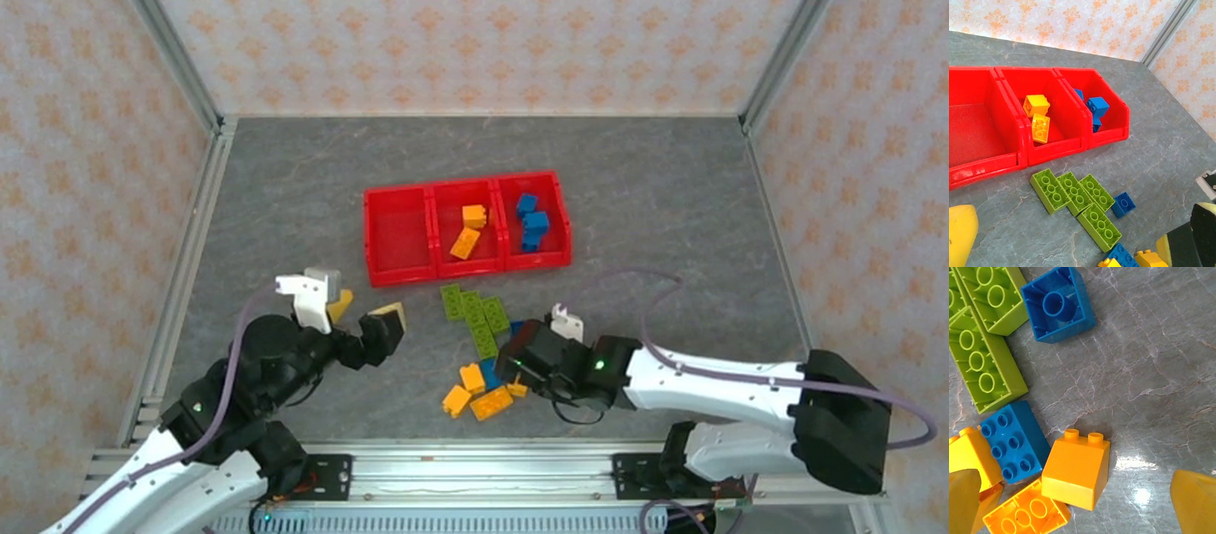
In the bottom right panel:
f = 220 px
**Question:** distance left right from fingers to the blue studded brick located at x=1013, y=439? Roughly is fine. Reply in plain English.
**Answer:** Lining my fingers up with the blue studded brick located at x=1013, y=439 takes a sideways move of 4 cm to the left.

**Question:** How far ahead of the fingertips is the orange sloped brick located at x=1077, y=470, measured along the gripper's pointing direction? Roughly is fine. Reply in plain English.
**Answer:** Depth-wise, along the approach, the orange sloped brick located at x=1077, y=470 lies in front of the fingers by 2 cm.

